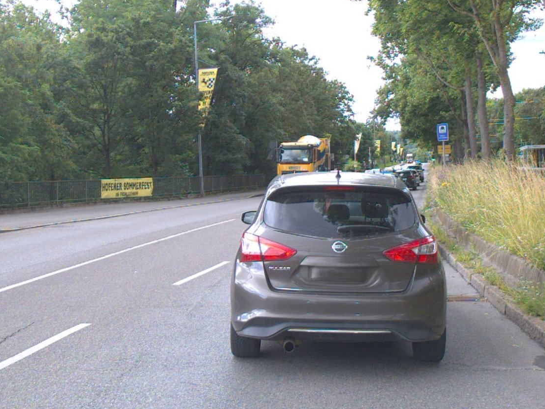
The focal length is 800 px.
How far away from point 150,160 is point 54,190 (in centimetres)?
679

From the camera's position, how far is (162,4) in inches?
2060

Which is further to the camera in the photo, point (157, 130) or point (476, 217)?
point (157, 130)

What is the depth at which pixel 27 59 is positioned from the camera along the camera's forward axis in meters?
34.9

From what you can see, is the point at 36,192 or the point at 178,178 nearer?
the point at 36,192

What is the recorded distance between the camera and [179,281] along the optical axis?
37.2ft

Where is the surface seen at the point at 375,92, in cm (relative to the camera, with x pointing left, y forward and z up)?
(-915, 7052, 956)

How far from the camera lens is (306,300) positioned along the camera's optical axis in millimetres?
5927

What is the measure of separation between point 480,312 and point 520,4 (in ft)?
49.6

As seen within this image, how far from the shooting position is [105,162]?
4546 centimetres

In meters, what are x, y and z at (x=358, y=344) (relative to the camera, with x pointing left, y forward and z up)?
(-0.74, 6.88, -1.14)

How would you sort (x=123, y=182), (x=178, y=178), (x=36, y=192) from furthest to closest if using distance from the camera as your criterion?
1. (x=178, y=178)
2. (x=123, y=182)
3. (x=36, y=192)

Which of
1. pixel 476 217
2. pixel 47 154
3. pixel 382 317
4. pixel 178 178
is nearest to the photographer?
pixel 382 317

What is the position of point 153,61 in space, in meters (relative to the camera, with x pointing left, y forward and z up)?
(6.66, 44.45, 7.63)

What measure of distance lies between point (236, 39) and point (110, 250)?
51370 millimetres

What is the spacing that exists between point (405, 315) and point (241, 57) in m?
61.4

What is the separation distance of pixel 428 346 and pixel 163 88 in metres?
39.7

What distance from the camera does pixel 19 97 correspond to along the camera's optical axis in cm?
3364

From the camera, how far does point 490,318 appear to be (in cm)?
857

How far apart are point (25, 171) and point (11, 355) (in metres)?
29.2

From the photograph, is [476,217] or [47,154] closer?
[476,217]

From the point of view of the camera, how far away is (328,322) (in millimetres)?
5934

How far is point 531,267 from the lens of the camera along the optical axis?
9663 millimetres
